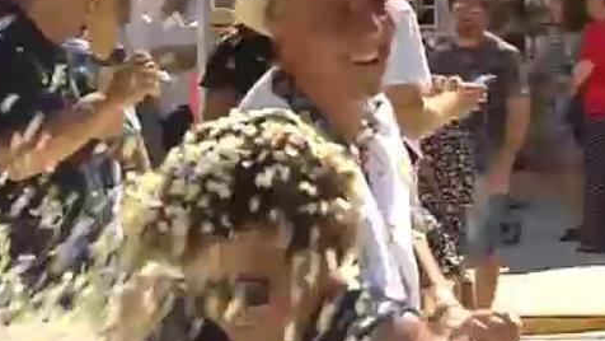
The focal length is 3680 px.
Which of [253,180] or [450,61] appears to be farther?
[450,61]

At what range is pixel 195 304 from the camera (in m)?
4.49

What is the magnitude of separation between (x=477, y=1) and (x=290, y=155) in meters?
10.6

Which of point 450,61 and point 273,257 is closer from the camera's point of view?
point 273,257

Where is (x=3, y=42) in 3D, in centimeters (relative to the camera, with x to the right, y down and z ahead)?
(-65, -28, 793)

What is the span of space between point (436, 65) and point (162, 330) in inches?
412

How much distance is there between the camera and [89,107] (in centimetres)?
785

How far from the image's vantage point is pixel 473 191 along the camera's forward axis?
13.2 metres

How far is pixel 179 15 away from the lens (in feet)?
67.5

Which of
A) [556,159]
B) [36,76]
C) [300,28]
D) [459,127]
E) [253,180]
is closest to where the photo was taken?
[253,180]

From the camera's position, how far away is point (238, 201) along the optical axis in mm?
4439

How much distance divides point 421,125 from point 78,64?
95cm

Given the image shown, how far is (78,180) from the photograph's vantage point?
8.11 m

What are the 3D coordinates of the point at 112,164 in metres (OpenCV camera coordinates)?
(-0.43, -0.01, 8.39)

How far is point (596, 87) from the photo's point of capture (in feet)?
63.4

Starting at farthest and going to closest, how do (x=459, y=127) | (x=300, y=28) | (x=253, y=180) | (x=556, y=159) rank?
(x=556, y=159), (x=459, y=127), (x=300, y=28), (x=253, y=180)

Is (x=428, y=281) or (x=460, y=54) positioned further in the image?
(x=460, y=54)

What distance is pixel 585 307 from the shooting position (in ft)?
53.8

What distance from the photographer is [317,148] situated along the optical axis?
4.50 meters

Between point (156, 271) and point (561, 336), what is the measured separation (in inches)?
439

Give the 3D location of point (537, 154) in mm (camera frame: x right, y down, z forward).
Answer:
(1444, -98, 22632)

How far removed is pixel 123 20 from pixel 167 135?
4.02 ft

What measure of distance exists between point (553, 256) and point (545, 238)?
136cm
